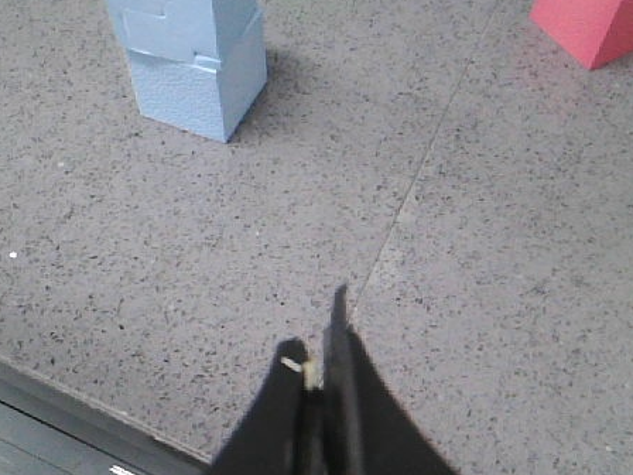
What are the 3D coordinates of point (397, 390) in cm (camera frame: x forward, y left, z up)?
(33.8, -3.9, -7.3)

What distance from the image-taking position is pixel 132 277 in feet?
1.200

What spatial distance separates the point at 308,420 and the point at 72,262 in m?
0.304

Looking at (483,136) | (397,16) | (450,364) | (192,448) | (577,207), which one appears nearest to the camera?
(192,448)

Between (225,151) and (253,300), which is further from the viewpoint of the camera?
(225,151)

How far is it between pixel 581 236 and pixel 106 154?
0.276m

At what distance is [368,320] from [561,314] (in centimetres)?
9.9

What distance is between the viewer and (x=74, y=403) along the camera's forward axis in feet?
1.117

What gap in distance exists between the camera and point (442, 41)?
0.473m

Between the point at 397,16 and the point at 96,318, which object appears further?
the point at 397,16

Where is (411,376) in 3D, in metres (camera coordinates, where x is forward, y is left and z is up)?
(0.341, -0.046, -0.067)

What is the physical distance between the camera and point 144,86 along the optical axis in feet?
1.327

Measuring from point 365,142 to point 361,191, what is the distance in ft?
0.124

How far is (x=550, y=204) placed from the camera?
1.315ft

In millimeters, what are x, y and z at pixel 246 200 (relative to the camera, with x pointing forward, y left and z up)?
(396, 40, 21)

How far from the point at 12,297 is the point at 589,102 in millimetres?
361

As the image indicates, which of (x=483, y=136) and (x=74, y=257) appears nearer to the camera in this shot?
(x=74, y=257)

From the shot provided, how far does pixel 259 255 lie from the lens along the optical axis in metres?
0.376

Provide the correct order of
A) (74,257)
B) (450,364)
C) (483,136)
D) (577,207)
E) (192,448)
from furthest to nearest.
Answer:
(483,136) > (577,207) > (74,257) > (450,364) > (192,448)

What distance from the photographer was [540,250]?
1.257 ft

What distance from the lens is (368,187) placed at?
403 millimetres

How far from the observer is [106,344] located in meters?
0.346

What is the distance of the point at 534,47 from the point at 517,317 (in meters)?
0.210
